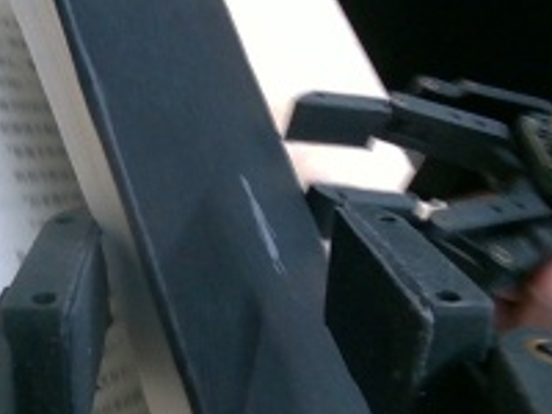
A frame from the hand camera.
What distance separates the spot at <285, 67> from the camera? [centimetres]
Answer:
Approx. 37.3 centimetres
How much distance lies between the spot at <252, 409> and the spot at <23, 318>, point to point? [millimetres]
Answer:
Approx. 43 millimetres
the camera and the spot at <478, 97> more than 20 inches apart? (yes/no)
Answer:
No
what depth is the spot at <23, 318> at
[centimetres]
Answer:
Approx. 6.7 centimetres
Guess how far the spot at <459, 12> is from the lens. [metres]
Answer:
Approx. 0.672 metres
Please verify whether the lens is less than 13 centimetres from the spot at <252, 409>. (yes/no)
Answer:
Yes
